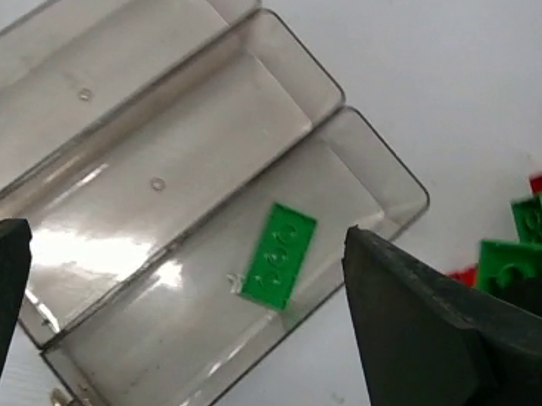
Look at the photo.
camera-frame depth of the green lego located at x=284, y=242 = 37.2 cm
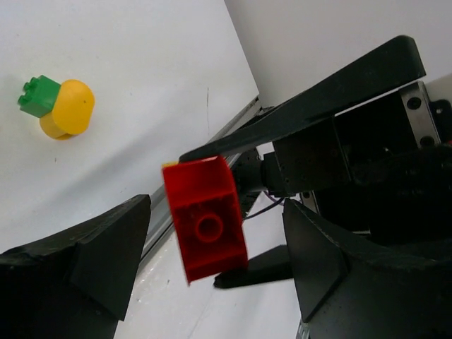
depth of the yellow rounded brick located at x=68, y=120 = 28.9 cm
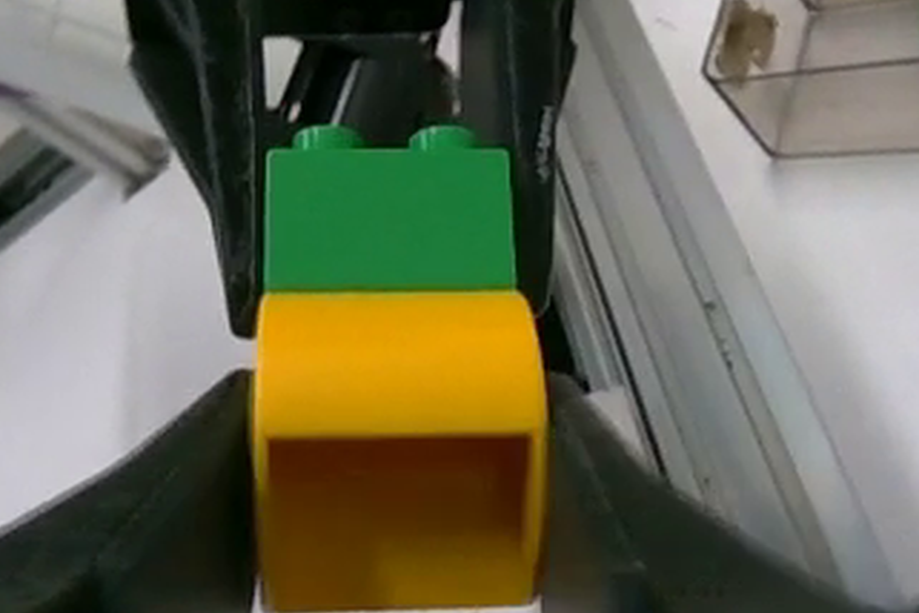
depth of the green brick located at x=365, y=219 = 13.8 cm
